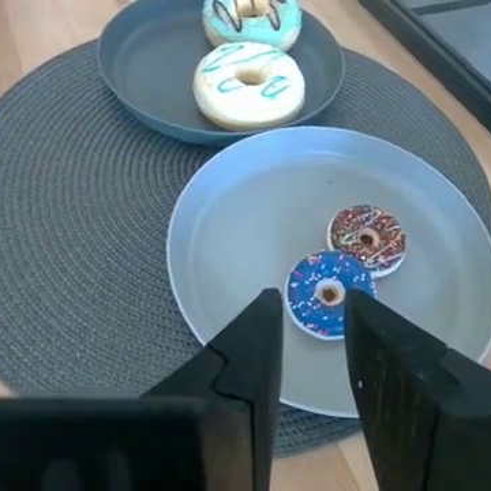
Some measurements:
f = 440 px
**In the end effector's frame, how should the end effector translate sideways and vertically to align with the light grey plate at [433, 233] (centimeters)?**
10 centimeters right, 4 centimeters down

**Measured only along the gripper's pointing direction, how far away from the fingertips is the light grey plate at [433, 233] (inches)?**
7 inches

